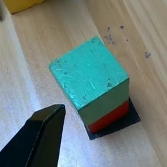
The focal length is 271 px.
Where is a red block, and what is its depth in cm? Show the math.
Position in the image: (108, 117)
Edge pixels: (90, 131), (128, 106)
Apparent span = sqrt((128 - 90)^2 + (131 - 106)^2) = 45 px
Actual span ≈ 4.0 cm
Distance = focal length * actual span / apparent span = 271 * 4.0 / 45 = 24.1 cm
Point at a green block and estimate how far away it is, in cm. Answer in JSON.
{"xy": [90, 81], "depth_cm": 18.2}
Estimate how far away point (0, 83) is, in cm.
26.9
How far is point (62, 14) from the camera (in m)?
0.303
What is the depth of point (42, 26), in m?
0.296
